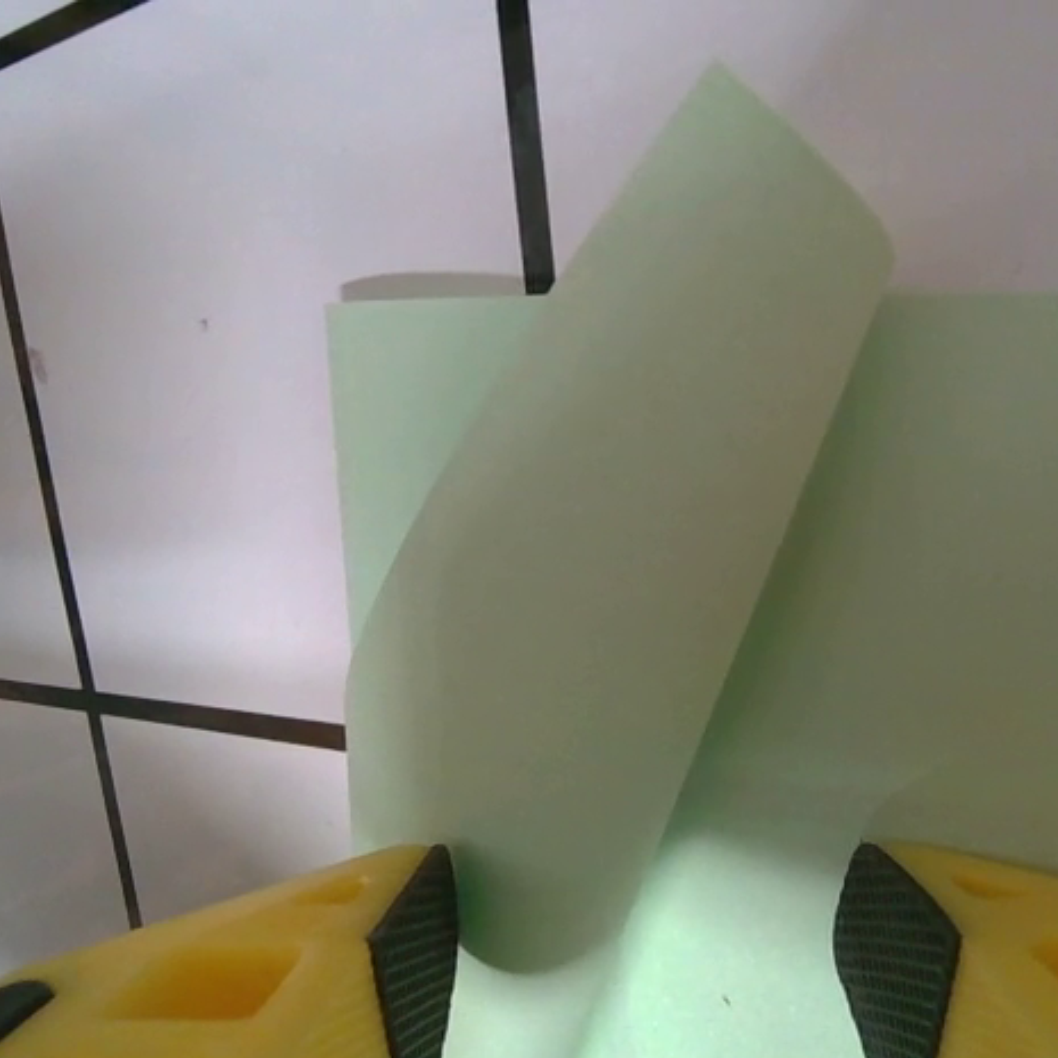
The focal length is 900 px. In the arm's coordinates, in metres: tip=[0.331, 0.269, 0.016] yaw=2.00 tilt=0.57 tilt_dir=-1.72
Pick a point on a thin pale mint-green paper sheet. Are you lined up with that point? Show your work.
Thin pale mint-green paper sheet: pixel (558, 615)
Going straight down, the gripper lands at: (695, 852)
Gap right in the image ≈ -0.011 m
Gap up in the image ≈ 0.028 m
Image right, in the arm's axes = (cos(yaw), sin(yaw)) = (cos(2.00), sin(2.00)) = (-0.416, 0.909)
Image up, in the arm's axes = (-sin(yaw), cos(yaw)) = (-0.909, -0.416)
Move = gap right × image right + gap up × image up = -0.011 × (-0.416, 0.909) + 0.028 × (-0.909, -0.416) = (-0.021, -0.022) m
Goal = tip + move = (0.331, 0.269) + (-0.021, -0.022) = (0.310, 0.247) m
Distance to move = √((-0.021)² + (-0.022)²) = 0.030 m
Lined up (within 0.02 m)? 0.030 ≥ 0.02, so no
